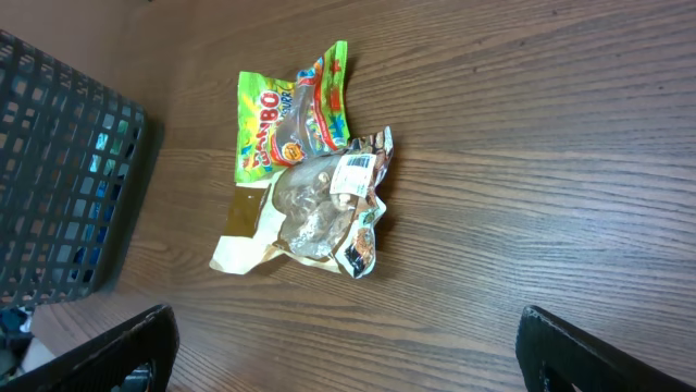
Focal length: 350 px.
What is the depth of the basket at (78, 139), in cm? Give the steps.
Real span: about 35.6 cm
Edge pixels: (80, 73), (80, 296)
Span in pixels = 296 - 73 = 223 px
Depth = focal length * real span / span in pixels = 350 * 35.6 / 223 = 55.9 cm
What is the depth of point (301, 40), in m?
0.498
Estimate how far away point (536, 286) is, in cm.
27.1
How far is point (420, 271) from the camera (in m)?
0.324
